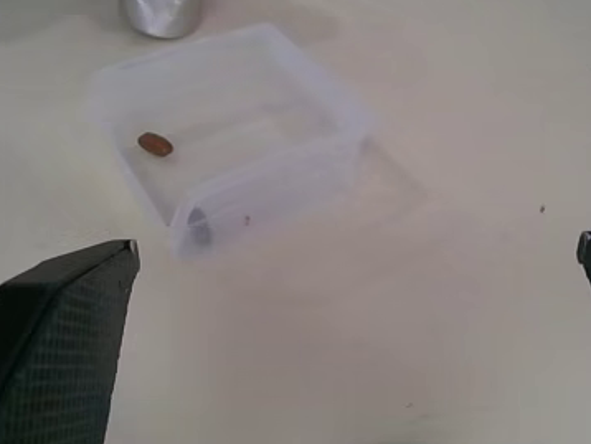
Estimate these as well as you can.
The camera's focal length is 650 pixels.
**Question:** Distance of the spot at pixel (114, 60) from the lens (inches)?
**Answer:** 15.3 inches

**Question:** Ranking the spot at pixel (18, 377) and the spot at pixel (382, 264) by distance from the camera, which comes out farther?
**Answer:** the spot at pixel (382, 264)

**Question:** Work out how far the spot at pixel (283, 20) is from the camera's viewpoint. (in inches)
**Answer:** 16.7 inches

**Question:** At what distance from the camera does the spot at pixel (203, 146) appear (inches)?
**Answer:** 13.3 inches

